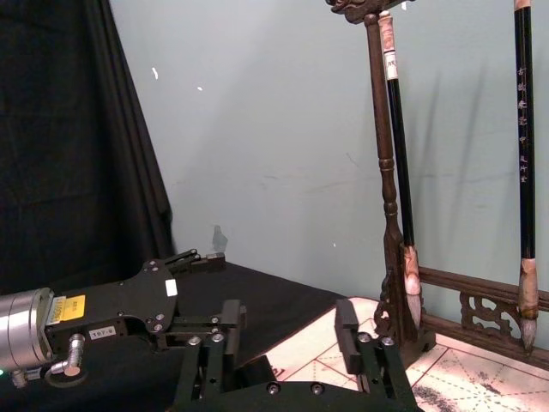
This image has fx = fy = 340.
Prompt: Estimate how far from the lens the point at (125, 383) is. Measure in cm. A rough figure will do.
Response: Around 38 centimetres.

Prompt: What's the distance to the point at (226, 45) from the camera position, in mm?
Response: Approximately 584 millimetres.

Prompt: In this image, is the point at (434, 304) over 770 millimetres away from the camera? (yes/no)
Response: No.

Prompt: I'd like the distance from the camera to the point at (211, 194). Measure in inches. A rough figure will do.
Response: 29 inches.

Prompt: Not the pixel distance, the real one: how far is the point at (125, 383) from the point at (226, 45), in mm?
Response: Just about 529 millimetres.

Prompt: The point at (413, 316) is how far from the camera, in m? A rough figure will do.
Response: The point at (413, 316) sits about 0.30 metres away.

